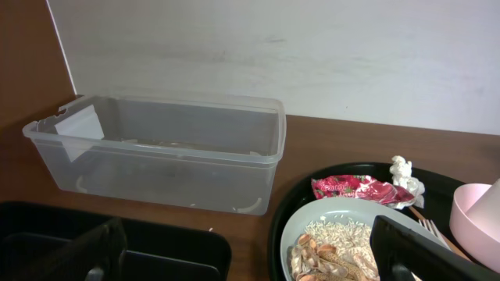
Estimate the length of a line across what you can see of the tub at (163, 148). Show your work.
Actual span ≈ 31.0 cm
Opposite edges: (25, 136), (280, 158)
Apparent span = √((280 − 25)² + (158 − 136)²) = 256 px
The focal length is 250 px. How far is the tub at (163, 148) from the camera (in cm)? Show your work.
Depth = focal length × actual span / apparent span = 250 × 31.0 / 256 = 30.3 cm
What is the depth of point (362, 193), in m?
0.356
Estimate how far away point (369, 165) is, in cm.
40.1
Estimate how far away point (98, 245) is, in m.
0.078
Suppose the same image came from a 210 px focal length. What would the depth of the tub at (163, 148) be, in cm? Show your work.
Depth = focal length × actual span / apparent span = 210 × 31.0 / 256 = 25.4 cm
